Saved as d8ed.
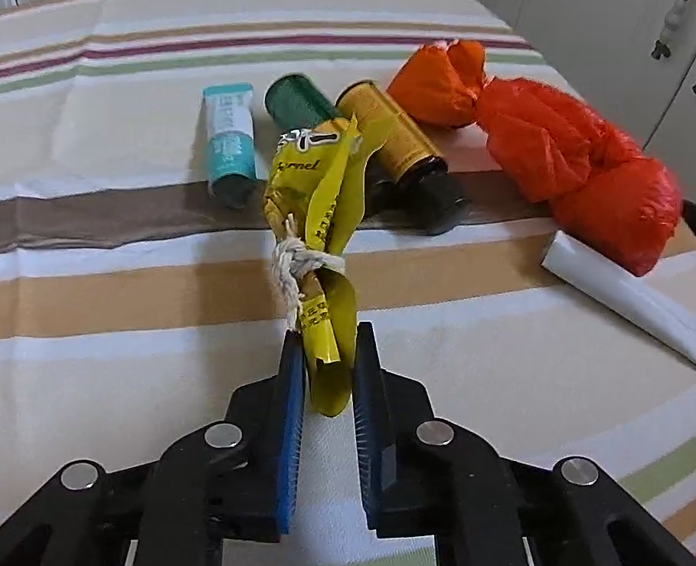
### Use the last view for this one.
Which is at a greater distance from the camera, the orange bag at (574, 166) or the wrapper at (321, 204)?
The orange bag.

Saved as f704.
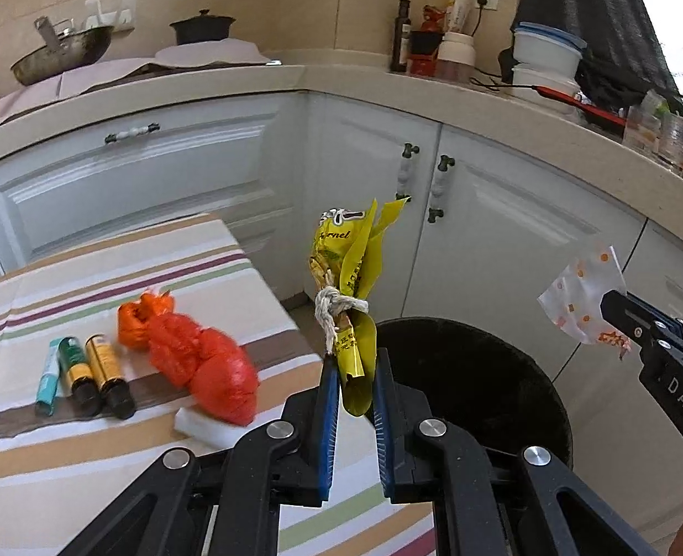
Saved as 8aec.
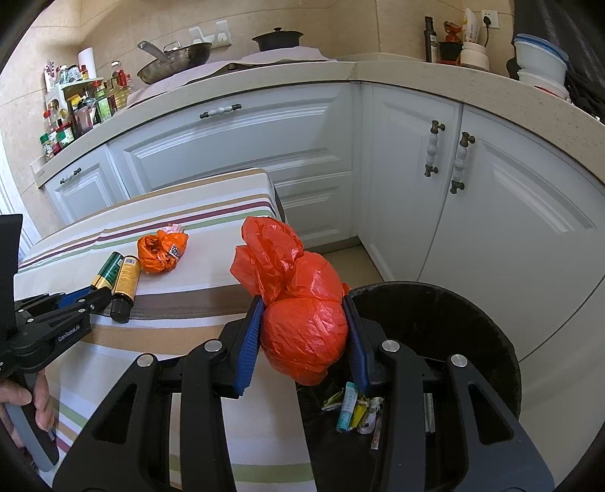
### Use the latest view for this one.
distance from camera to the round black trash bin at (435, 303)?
~9.6 inches.

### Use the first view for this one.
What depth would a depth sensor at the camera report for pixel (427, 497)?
~2.8 inches.

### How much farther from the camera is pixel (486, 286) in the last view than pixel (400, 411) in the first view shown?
9.4 inches.

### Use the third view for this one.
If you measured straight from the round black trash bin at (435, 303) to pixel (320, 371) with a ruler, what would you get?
~8.6 inches.

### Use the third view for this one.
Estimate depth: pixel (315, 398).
~11.7 inches.

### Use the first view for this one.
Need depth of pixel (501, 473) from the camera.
~2.8 inches.

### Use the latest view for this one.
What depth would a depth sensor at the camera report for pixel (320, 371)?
~3.4 inches.

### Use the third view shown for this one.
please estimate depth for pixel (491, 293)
~12.4 inches.

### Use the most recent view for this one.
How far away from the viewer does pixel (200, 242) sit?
~9.1 inches.

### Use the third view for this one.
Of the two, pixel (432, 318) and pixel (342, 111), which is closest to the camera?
Pixel (432, 318).

